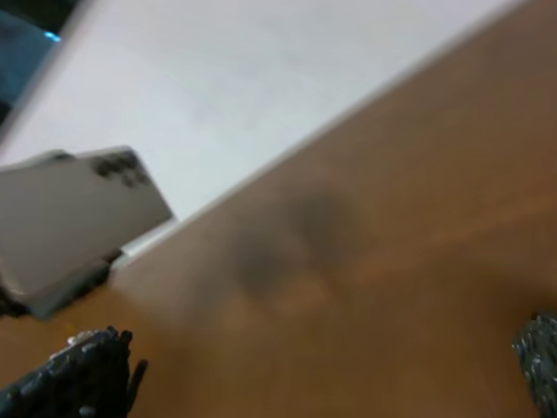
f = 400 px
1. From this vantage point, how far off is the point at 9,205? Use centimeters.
24.4 cm
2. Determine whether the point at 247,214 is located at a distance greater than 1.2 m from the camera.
no
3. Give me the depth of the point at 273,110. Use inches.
24.6 in
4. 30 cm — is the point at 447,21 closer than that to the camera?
no
